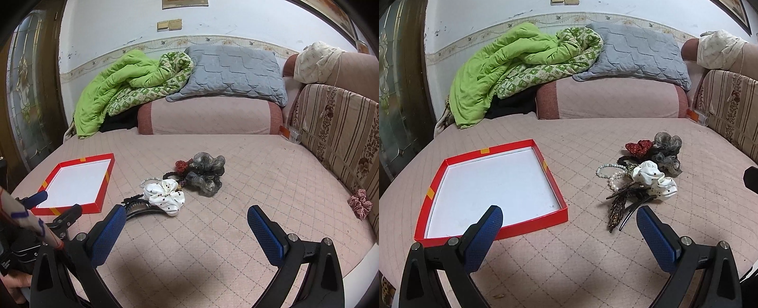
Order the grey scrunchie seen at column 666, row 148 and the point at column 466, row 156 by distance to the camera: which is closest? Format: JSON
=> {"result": "grey scrunchie seen at column 666, row 148"}
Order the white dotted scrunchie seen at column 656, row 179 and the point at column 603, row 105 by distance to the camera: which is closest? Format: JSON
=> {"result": "white dotted scrunchie seen at column 656, row 179"}
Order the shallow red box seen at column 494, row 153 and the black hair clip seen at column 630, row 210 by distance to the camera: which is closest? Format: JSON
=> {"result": "black hair clip"}
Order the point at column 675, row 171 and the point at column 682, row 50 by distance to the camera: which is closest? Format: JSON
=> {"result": "point at column 675, row 171"}
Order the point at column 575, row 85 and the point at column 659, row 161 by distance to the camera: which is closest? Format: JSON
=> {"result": "point at column 659, row 161"}
